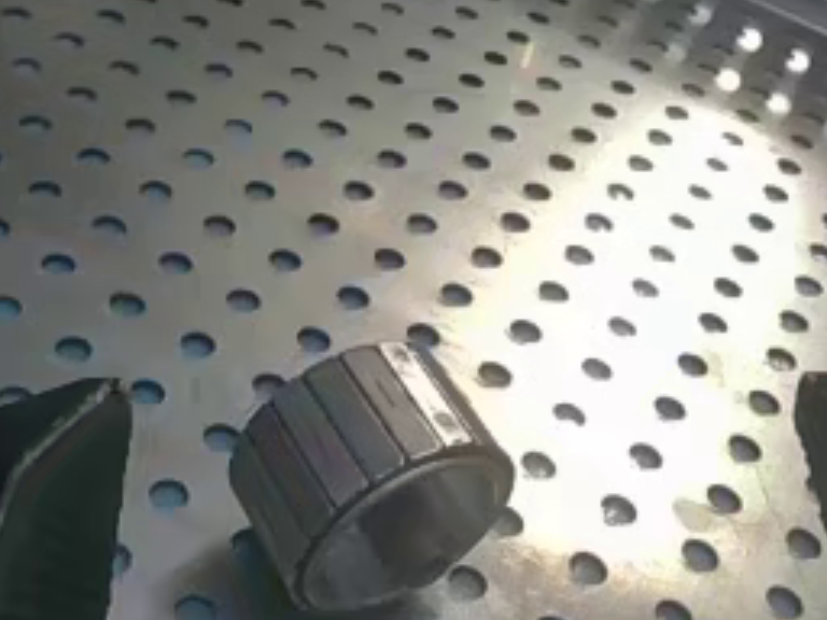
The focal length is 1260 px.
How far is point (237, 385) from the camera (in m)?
0.211
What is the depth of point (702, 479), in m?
0.218
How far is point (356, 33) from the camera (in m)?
0.305
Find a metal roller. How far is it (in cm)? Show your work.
Position in the image: (369, 476)
Edges: (258, 538), (477, 414)
Span in pixels = sqrt((477 - 258)**2 + (538 - 414)**2) = 252 px
True span ~ 3.4 cm
Depth = focal length * true span / span in pixels = 1260 * 3.4 / 252 = 17.0 cm
